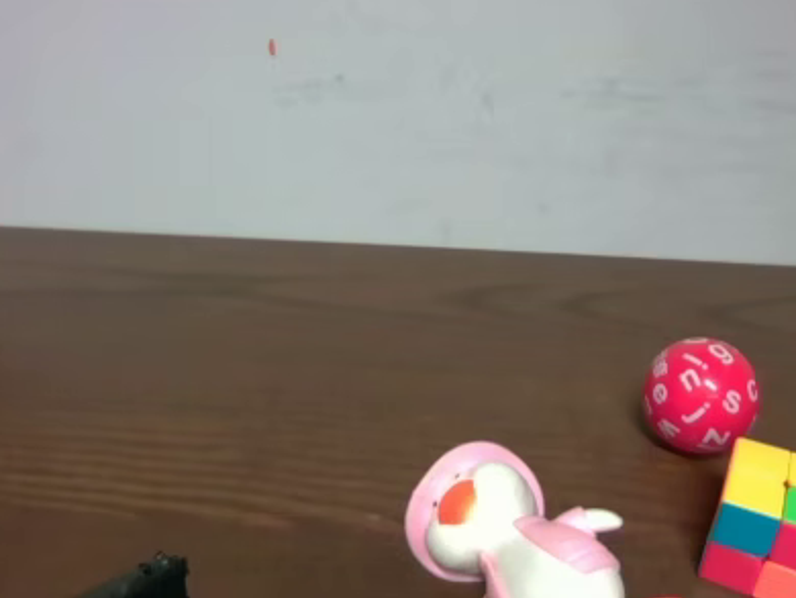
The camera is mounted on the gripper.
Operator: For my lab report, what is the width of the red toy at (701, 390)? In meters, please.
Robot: 0.059 m
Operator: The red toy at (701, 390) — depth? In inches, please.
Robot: 13.6 in
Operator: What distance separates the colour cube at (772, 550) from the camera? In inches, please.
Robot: 10.9 in
